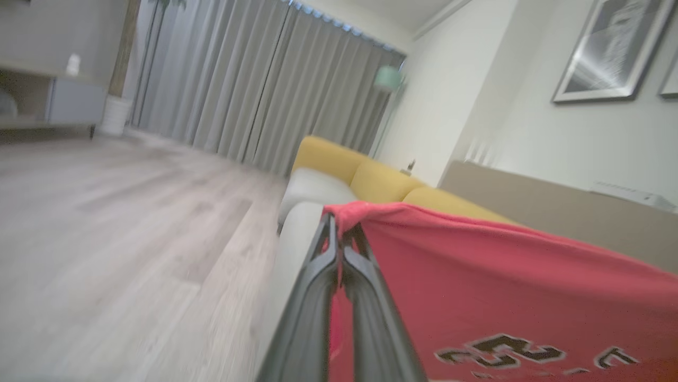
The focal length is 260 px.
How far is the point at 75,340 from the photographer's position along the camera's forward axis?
0.650 metres

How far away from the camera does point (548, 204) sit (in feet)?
3.361

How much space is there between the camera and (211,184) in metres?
2.180

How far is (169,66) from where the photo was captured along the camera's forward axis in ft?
9.670

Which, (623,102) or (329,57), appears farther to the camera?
(329,57)

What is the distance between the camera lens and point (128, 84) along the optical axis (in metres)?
2.803

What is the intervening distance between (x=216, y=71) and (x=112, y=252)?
9.056 feet

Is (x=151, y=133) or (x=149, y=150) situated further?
(x=151, y=133)

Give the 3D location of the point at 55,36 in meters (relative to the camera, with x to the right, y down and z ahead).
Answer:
(-2.112, -1.241, 1.775)

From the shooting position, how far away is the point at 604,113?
3.719ft

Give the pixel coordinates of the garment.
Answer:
(503,297)

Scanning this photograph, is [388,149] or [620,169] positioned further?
[388,149]

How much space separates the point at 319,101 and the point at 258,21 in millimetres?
1125

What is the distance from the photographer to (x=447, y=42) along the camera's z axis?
232.3 centimetres

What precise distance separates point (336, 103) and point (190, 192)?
221.7 cm

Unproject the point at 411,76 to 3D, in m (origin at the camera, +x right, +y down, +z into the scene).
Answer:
(0.843, -1.456, 2.976)

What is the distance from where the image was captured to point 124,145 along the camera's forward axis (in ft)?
7.495

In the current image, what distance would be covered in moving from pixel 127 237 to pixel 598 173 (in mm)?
2106
